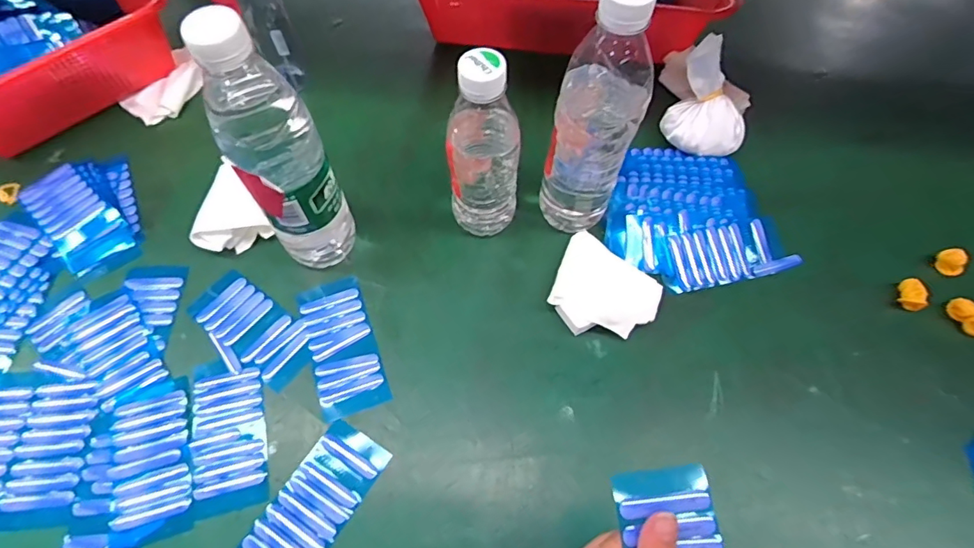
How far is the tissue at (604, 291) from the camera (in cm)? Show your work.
Edge pixels: (562, 256), (653, 320)
Real span ~ 9.8 cm
Span in pixels = sqrt((653 - 562)**2 + (320 - 256)**2) = 111 px
Focal length ~ 500 px
Depth = focal length * real span / span in pixels = 500 * 9.8 / 111 = 44.1 cm
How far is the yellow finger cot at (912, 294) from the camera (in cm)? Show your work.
Edge pixels: (912, 277), (912, 311)
Real span ~ 3.1 cm
Span in pixels = 311 - 277 = 34 px
Depth = focal length * real span / span in pixels = 500 * 3.1 / 34 = 45.6 cm
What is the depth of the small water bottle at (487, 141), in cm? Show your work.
Edge pixels: (483, 46), (483, 237)
Real span ~ 15.6 cm
Span in pixels = 237 - 46 = 191 px
Depth = focal length * real span / span in pixels = 500 * 15.6 / 191 = 40.8 cm
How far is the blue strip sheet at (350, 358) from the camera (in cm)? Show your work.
Edge pixels: (322, 285), (360, 411)
Real span ~ 11.4 cm
Span in pixels = sqrt((360 - 322)**2 + (411 - 285)**2) = 132 px
Depth = focal length * real span / span in pixels = 500 * 11.4 / 132 = 43.2 cm
